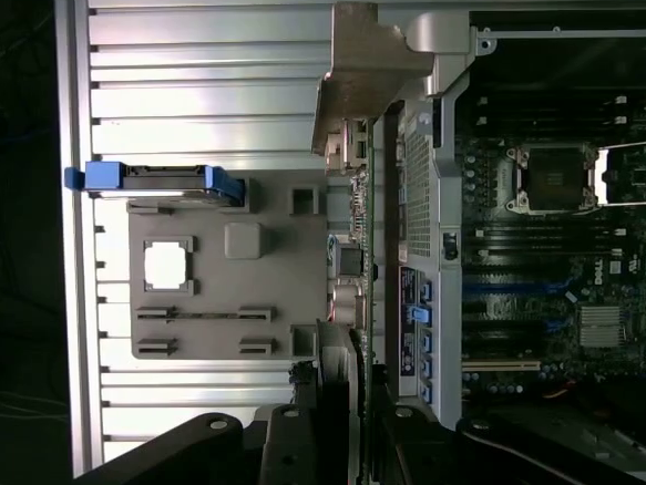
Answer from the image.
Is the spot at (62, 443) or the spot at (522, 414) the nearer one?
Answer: spot at (522, 414)
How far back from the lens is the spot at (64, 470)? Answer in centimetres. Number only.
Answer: 133.6
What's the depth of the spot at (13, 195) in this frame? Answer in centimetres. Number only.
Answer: 131.1
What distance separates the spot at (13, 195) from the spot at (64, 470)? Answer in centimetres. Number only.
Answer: 87.9
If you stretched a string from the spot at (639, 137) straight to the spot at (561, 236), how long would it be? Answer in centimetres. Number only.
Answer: 13.3
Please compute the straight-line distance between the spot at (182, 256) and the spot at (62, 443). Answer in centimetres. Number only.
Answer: 126.0
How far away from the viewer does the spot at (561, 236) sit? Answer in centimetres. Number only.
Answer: 46.7
